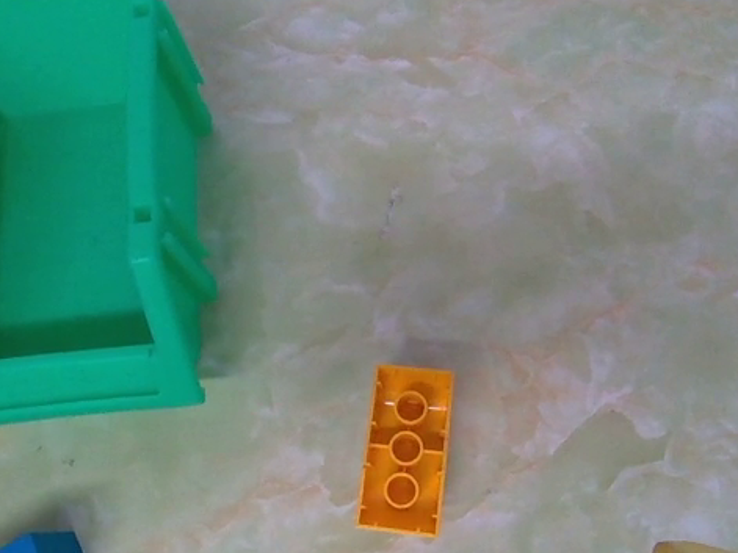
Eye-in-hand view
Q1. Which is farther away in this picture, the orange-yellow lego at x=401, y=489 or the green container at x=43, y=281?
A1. the green container

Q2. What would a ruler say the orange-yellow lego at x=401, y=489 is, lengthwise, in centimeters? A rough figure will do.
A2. approx. 6 centimeters

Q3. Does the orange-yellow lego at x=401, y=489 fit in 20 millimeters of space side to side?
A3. no

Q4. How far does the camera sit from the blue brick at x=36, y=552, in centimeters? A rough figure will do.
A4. approx. 23 centimeters

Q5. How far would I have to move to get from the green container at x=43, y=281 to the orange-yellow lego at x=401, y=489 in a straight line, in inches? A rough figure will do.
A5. approx. 8 inches

